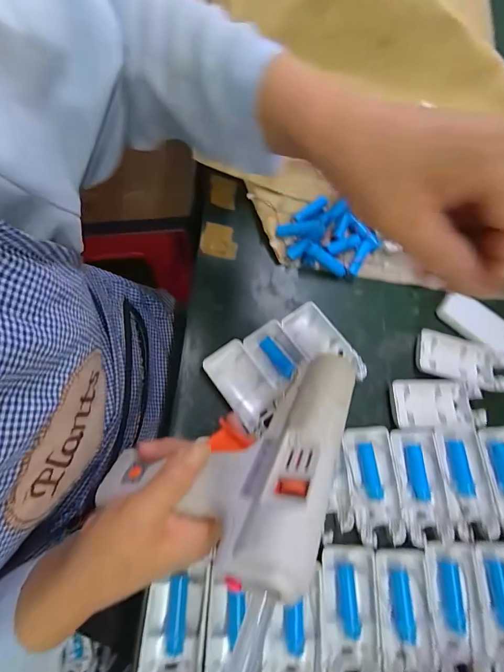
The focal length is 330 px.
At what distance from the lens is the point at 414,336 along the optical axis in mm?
362

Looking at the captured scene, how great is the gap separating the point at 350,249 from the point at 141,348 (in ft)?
0.891

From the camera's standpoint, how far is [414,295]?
0.379 metres

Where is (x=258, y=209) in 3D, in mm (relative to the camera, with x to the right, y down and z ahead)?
(7, -143, 375)

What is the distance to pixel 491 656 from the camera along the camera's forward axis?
26.0cm

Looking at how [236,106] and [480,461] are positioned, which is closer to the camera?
[236,106]

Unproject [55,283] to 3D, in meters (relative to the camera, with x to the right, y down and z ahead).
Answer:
(-0.123, -0.033, 0.207)

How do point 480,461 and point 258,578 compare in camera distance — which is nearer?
point 258,578

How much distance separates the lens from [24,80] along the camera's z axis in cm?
17.2

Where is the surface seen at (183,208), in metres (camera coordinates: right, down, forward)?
(-0.128, -0.237, 0.616)

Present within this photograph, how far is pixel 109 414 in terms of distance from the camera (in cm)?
32.0

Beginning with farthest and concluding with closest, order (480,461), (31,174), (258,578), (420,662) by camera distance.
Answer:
1. (480,461)
2. (420,662)
3. (31,174)
4. (258,578)

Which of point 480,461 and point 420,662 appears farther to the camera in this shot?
point 480,461

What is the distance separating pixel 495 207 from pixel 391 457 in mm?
230

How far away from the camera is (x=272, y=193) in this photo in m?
0.379

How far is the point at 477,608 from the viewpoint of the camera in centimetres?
27.0

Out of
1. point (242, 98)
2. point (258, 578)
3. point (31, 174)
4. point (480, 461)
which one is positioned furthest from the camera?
point (480, 461)

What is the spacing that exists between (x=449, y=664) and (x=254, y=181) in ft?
1.558

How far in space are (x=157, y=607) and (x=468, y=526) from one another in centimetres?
27.0

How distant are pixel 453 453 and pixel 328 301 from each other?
0.627 feet

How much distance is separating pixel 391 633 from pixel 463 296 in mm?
325

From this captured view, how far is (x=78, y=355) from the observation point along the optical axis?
236mm

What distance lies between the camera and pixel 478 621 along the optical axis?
0.876 ft
